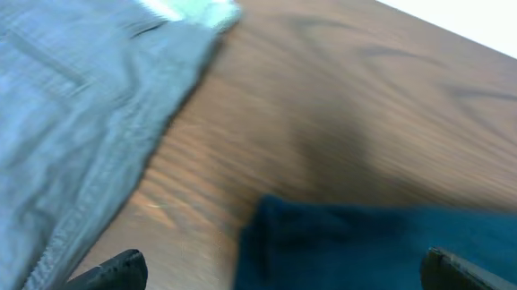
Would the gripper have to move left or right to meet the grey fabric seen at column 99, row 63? My answer: left.
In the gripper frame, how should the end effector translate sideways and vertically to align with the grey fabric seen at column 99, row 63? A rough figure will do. You'd move 136 mm to the left and 43 mm up.
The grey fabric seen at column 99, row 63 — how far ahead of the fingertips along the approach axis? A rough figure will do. It's 151 mm.
